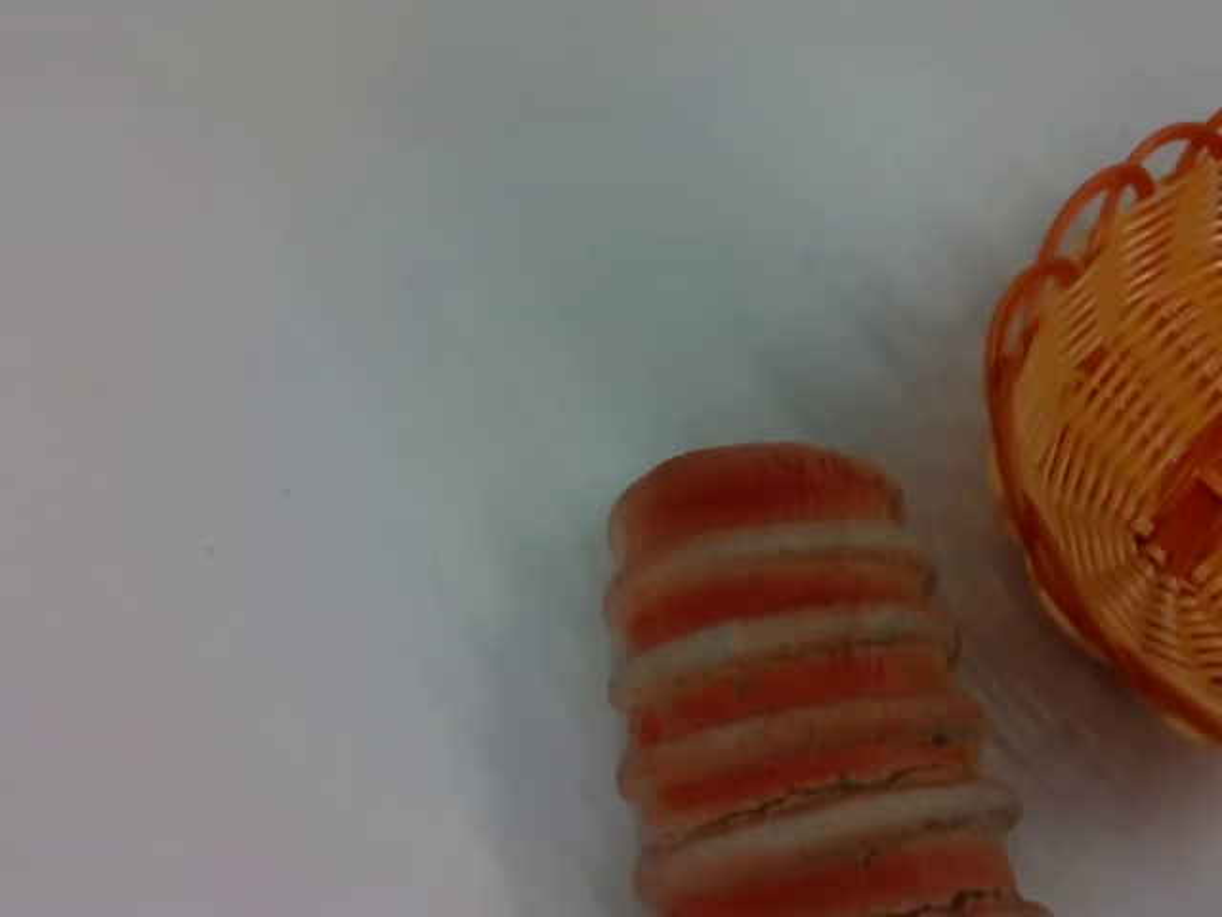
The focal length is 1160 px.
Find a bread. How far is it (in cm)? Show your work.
Pixel: (793, 690)
Opposite edges: (619, 708), (955, 674)
Size in pixels = sqrt((955 - 619)^2 + (708 - 674)^2) = 338 px
Real size ≈ 5.6 cm
Depth = focal length * real size / size in pixels = 1160 * 5.6 / 338 = 19.2 cm
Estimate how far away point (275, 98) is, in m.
0.265
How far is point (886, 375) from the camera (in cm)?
26.1
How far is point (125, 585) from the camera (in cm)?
21.2
